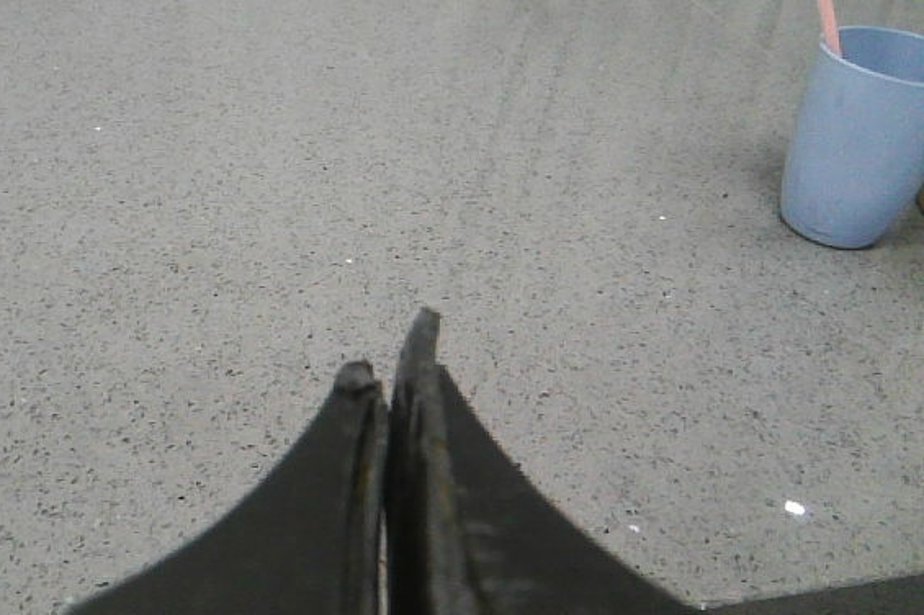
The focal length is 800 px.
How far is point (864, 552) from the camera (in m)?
0.30
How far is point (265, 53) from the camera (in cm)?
64.4
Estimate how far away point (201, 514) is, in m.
0.29
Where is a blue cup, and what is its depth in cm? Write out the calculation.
Position in the image: (852, 175)
Edge pixels: (843, 248), (875, 28)
Size in pixels = √((875 - 843)² + (248 - 28)²) = 222 px
Physical size ≈ 12.2 cm
Depth = focal length × physical size / size in pixels = 800 × 12.2 / 222 = 44.0 cm
